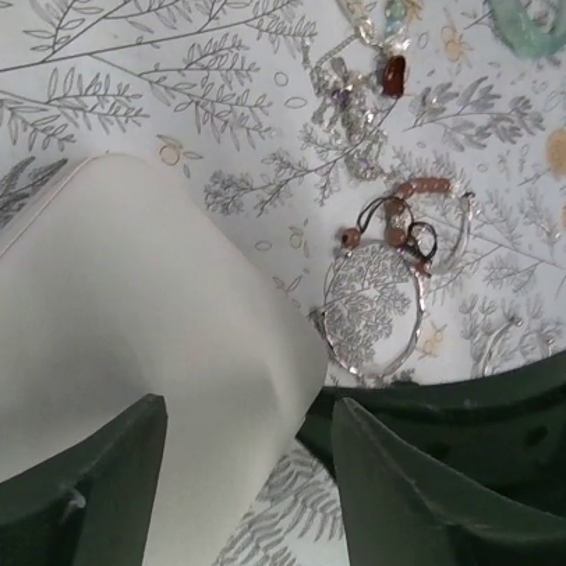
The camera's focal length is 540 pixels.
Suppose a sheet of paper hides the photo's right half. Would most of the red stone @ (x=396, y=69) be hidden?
yes
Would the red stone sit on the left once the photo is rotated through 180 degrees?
yes
